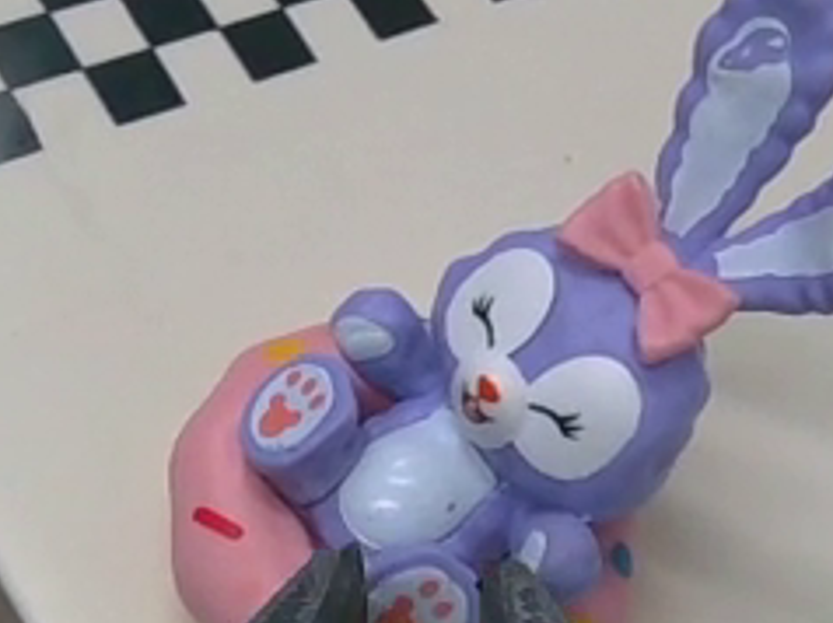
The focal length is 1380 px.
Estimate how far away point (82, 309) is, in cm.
19.8
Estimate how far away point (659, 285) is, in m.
0.156
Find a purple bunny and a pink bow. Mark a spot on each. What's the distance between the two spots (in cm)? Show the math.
Purple bunny: pixel (544, 400), depth ≈ 15.7 cm
Pink bow: pixel (614, 232), depth ≈ 15.7 cm
Gap across the image ≈ 2.1 cm
Depth gap = 15.7 − 15.7 = 0.0 cm
Straight-line distance = √(gap across the image² + depth gap²) = √(2.1² + 0.0²) = 2.1 cm
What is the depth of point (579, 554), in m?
0.159
